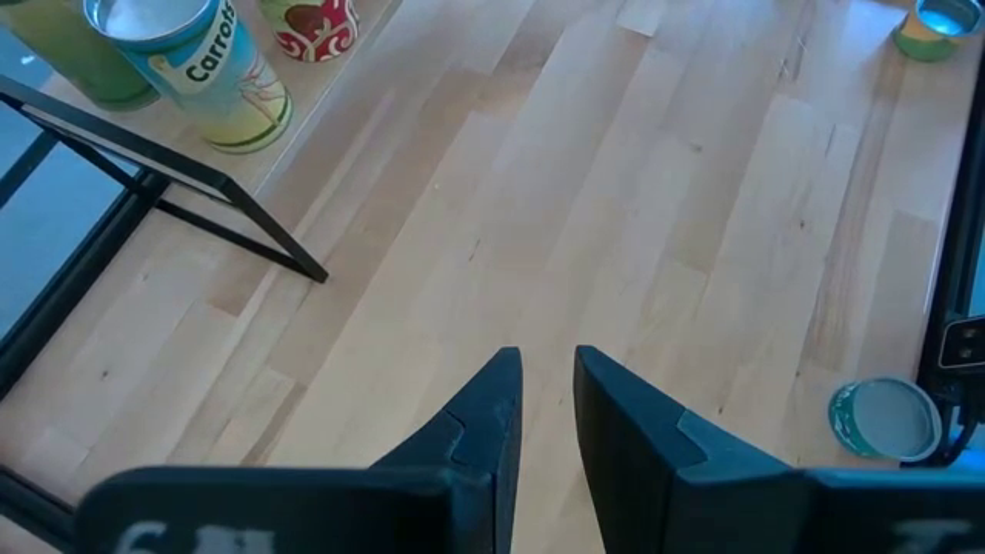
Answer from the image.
**Question:** Is the tool tip left of the green-labelled silver-topped can at (103,74)? Format: JSON
**Answer:** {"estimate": false}

**Question:** How far must the end effector move forward until its tips are level with the green-labelled silver-topped can at (103,74) in inches? Format: JSON
**Answer:** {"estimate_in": 9.9}

**Question:** Vertical offset of the green-labelled silver-topped can at (103,74) w.r.t. gripper axis, tool frame. Report lengths in inches. Format: JSON Positive means up.
**Answer:** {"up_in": 2.9}

